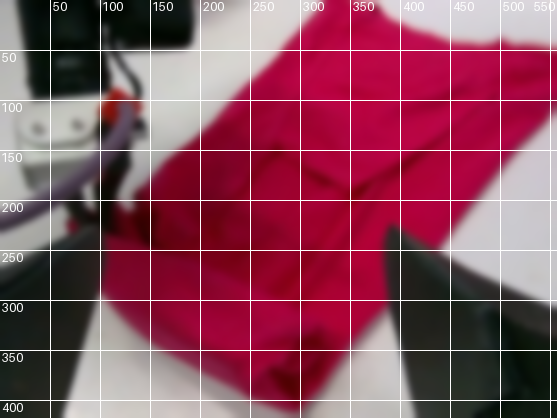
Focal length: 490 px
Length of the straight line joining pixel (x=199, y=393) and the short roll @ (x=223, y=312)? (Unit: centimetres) 6.9 centimeters
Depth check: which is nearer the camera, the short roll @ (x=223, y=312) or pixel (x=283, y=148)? The short roll @ (x=223, y=312)
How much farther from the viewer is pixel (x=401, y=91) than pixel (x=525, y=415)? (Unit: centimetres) 38.9 centimeters
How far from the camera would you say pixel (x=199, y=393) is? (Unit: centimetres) 34.2 centimeters
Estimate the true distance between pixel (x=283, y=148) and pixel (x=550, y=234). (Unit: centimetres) 22.7 centimeters
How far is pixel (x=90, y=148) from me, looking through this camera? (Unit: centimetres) 24.8 centimeters
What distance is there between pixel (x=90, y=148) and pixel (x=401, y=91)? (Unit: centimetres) 31.3 centimeters
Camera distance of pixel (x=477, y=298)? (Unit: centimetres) 9.4 centimeters
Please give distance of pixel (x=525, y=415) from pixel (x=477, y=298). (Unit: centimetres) 2.5 centimeters
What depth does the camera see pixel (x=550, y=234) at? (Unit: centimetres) 37.8 centimeters
